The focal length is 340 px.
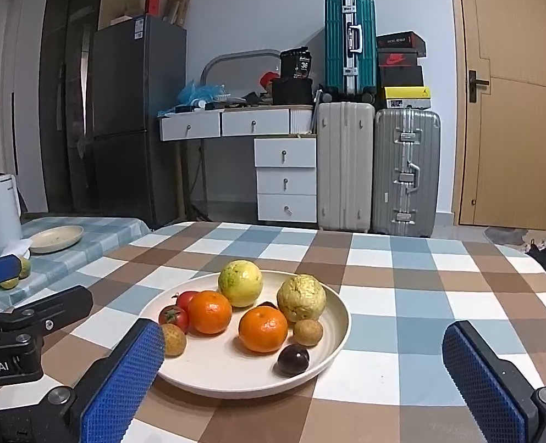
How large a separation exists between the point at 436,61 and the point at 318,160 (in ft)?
3.550

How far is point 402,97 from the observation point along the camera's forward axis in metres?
1.637

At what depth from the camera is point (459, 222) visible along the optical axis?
2.064 m

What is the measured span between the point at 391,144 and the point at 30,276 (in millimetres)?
1595

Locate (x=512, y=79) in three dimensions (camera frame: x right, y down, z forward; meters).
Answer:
(1.565, -0.974, 1.680)

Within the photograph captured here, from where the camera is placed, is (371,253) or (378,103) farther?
(378,103)

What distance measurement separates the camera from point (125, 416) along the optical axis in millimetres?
77

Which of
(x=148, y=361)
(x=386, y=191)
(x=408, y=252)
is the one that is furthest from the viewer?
(x=386, y=191)

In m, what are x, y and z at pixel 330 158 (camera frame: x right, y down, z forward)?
(0.295, -0.331, 1.726)

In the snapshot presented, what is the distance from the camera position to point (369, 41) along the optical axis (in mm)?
1562

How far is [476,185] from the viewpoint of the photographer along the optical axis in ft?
6.438

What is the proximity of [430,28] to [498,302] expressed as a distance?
212.4cm

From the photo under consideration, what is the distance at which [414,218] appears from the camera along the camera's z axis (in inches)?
65.10

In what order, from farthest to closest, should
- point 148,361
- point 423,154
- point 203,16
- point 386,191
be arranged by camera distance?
1. point 203,16
2. point 386,191
3. point 423,154
4. point 148,361

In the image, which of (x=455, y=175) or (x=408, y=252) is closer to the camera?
(x=408, y=252)

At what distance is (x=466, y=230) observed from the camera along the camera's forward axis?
6.410 feet

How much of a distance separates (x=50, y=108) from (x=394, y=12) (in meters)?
2.741

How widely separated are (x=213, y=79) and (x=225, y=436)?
7.805 ft

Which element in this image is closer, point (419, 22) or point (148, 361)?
point (148, 361)

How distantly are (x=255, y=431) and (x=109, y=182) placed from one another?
7.626ft

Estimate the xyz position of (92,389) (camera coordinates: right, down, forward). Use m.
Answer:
(-0.047, 0.042, 0.069)

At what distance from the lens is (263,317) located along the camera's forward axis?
27.2 centimetres

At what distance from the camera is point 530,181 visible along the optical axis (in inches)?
71.81
